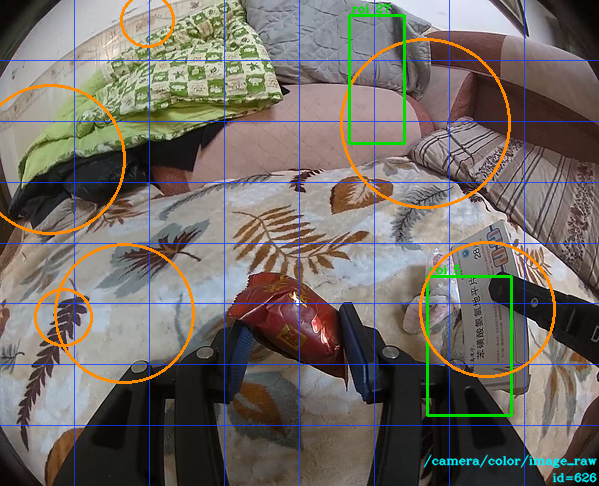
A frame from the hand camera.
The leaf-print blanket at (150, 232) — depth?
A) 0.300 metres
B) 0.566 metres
A)
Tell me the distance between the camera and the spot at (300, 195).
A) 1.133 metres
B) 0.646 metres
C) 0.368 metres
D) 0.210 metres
C)
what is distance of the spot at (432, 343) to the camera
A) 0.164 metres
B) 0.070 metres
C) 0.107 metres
A)
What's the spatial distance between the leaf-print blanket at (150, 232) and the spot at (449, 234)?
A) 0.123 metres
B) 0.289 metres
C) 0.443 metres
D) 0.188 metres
C)
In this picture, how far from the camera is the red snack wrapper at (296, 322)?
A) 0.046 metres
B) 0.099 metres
B)
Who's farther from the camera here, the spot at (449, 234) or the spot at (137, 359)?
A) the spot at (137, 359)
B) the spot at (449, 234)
B)
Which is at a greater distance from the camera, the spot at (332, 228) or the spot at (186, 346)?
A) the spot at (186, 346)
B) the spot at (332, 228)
B)
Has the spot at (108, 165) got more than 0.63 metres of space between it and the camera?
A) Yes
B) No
B)
